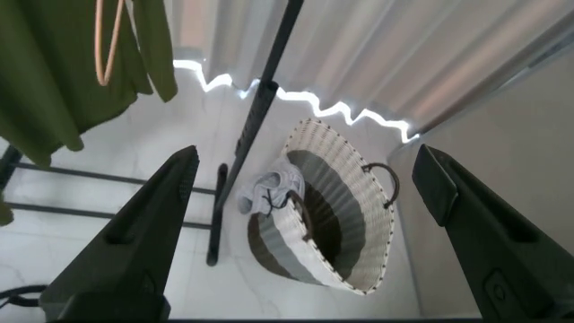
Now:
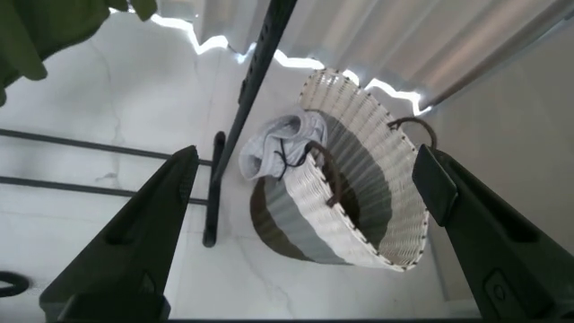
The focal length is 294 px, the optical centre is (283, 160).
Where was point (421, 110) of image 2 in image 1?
[409, 138]
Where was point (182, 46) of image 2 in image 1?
[191, 84]
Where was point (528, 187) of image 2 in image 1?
hidden
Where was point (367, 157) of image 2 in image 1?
[347, 191]
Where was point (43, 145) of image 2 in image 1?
[75, 178]
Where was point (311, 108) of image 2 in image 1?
[299, 149]
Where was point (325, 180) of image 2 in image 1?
[301, 220]
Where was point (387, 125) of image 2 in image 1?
[361, 167]
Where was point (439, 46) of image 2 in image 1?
[421, 84]
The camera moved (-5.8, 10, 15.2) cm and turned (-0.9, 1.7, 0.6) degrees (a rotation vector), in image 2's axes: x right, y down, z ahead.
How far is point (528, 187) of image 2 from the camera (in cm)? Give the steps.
Match in image 1: hidden, so can't triangulate
Depth ≈ 92.2 cm
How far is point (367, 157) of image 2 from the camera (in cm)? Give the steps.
Match in image 1: (347, 191)
Lens distortion: small
Corrected for the turn = (347, 191) rotated by (0.9, -1.7, -0.6) degrees = (338, 186)
Parallax in x = 338 - 367 = -29 px
Pixels from centre = 338 - 283 = 55 px
Depth = (focal length × move right - pixels from centre × move ahead) / parallax = (294 × (-5.8) - 55 × 15.2) / (-29) = (-1705.2 - 836) / (-29) = -2541.2 / (-29) = 87.6 cm
